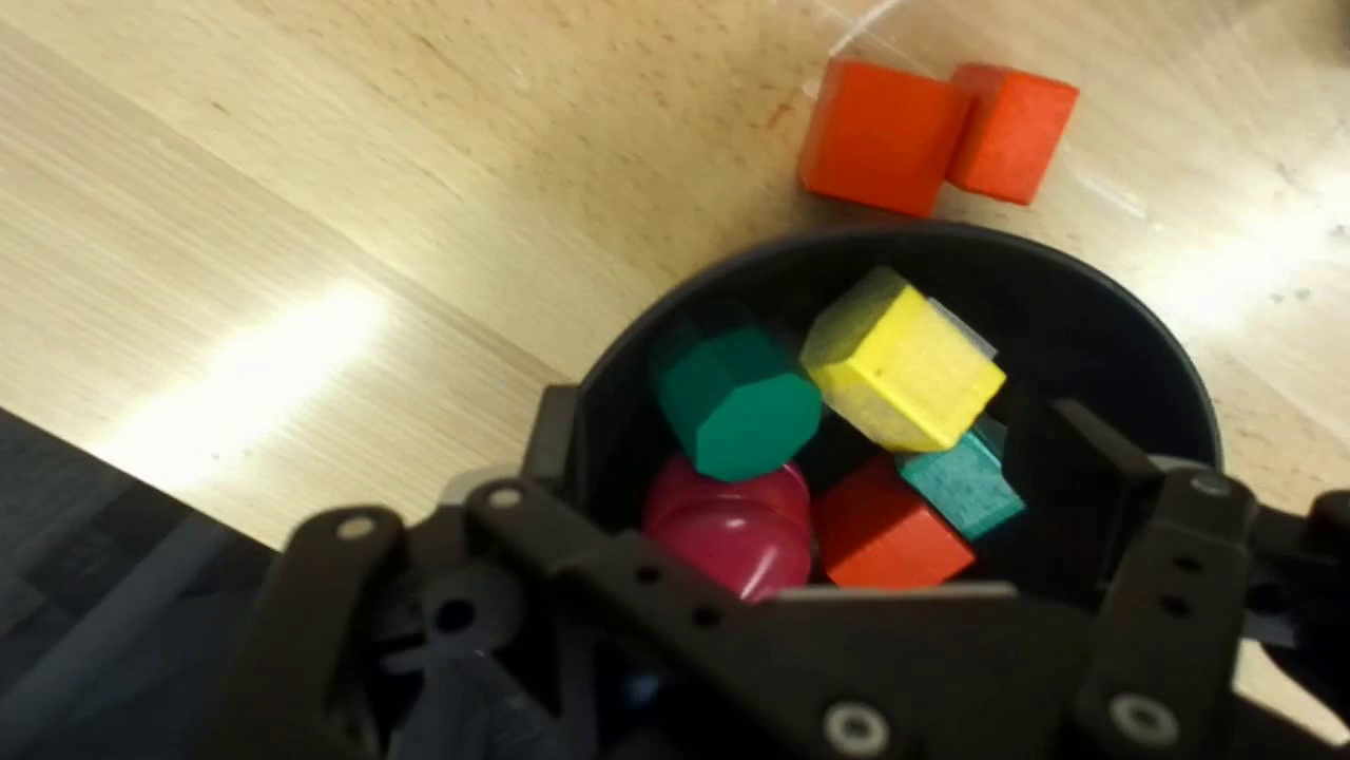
Q1. Going from the top of the image toward the bottom, which do you get to later: the dark green block at 737,407 or the red block at 891,529?
A1. the red block

Q2. Going straight to the teal block at 962,486 from the dark green block at 737,407, does the wrist move toward the image's left or right side?
A2. right

Q3. To slide the radish horizontally in the image until it touches the teal block at 962,486, which way does the radish move, left or right?
A3. right

Q4. If the items were listed from top to bottom as they appear in the image, would the red block at 891,529 come before the yellow block at 909,364?
A4. no

